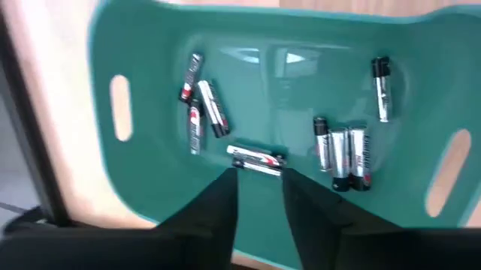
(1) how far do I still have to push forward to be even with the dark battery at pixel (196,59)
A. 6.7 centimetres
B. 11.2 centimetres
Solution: B. 11.2 centimetres
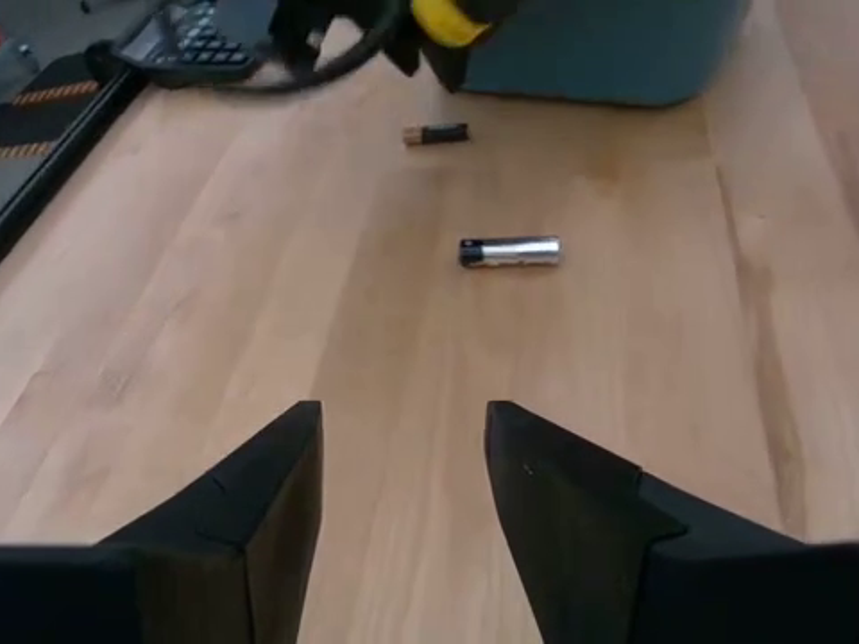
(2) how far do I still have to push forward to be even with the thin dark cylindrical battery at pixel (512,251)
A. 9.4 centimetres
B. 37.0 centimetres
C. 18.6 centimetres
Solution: C. 18.6 centimetres
